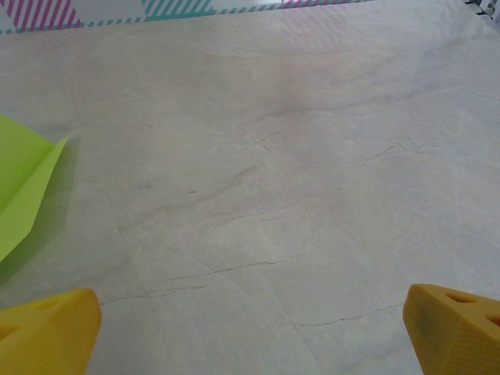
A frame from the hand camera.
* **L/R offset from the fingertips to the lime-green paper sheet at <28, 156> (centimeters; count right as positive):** -16
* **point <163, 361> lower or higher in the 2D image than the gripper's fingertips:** lower
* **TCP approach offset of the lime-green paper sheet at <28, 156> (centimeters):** 13
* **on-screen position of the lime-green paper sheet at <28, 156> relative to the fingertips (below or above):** above
